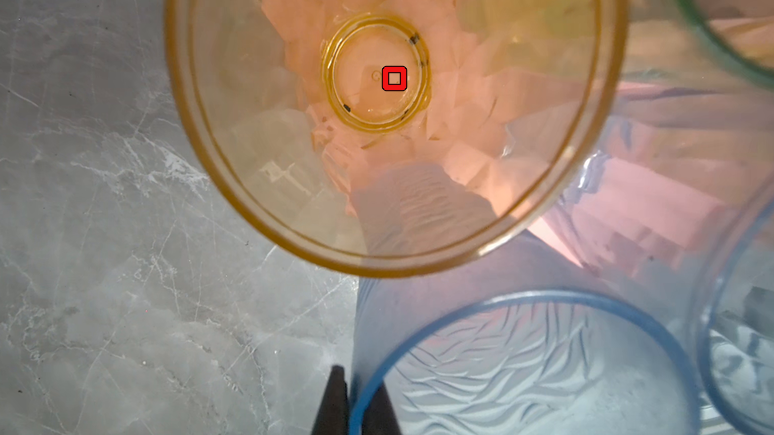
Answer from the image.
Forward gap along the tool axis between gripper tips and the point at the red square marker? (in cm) 14.0 cm.
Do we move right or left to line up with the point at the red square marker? Right.
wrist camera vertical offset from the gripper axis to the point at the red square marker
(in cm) 5.4 cm up.
